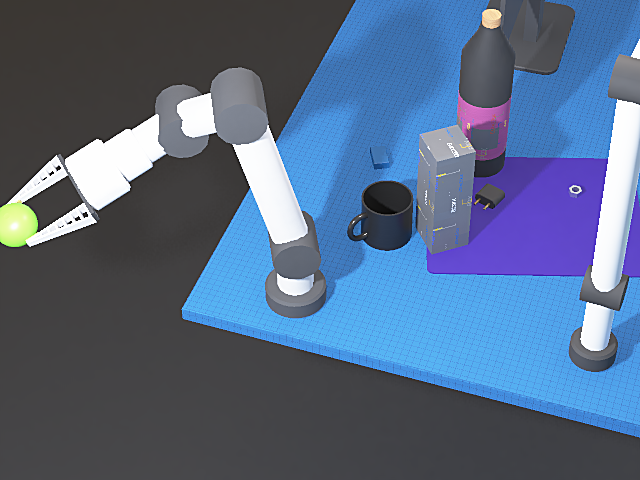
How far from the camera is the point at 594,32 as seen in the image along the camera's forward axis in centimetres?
275.0

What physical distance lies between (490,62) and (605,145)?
0.34m

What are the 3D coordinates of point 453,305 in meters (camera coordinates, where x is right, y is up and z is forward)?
(0.211, -0.103, 2.253)

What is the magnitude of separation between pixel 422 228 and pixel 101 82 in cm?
184.2

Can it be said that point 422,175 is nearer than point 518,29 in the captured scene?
Yes

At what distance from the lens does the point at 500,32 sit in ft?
7.49

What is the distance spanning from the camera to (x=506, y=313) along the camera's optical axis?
2.24 meters

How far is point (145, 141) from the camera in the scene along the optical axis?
2.06 m

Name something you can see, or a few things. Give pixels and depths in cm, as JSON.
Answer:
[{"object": "charger", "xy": [489, 196], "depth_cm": 239.6}, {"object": "mug", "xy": [384, 216], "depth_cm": 228.6}]

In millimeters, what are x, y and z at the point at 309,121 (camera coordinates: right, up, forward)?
(-19, 214, 2575)

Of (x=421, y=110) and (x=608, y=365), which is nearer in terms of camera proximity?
(x=608, y=365)

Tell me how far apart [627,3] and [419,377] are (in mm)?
1036

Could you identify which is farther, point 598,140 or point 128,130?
point 598,140

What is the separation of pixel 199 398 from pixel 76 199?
73.6 centimetres

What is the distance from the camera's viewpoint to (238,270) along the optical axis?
231.4cm

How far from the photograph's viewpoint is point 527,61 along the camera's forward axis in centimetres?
267.3

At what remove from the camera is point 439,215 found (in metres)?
2.27

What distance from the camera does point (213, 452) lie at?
3058 mm
